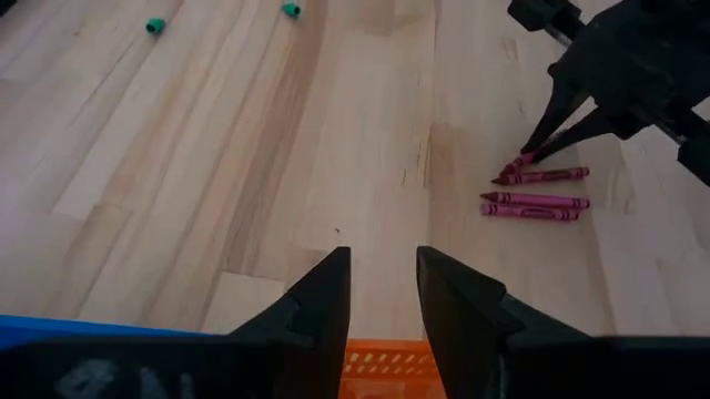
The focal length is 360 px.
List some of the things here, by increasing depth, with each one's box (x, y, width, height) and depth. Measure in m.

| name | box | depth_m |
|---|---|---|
| orange plastic basket | [339, 339, 107, 60] | 0.204 |
| small green plastic object | [145, 18, 21, 17] | 0.323 |

